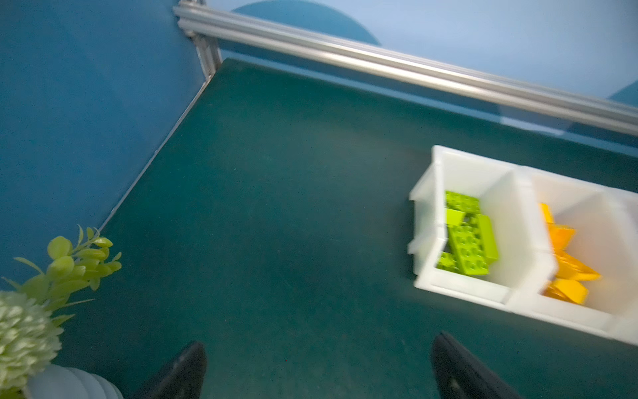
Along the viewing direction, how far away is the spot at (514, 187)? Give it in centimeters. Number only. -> 29.4
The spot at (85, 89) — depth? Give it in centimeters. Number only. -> 28.9
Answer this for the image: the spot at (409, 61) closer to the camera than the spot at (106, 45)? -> no
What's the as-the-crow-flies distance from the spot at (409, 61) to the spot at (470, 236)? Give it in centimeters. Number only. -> 29.4
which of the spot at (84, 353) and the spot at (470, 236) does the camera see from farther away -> spot at (470, 236)
